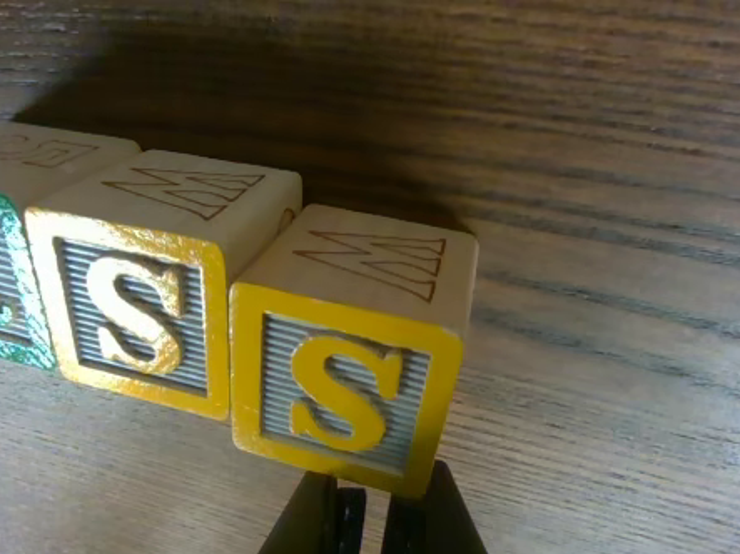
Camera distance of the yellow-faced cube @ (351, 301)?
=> 6.9 centimeters.
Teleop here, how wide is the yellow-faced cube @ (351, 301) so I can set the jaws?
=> 3.0 centimeters.
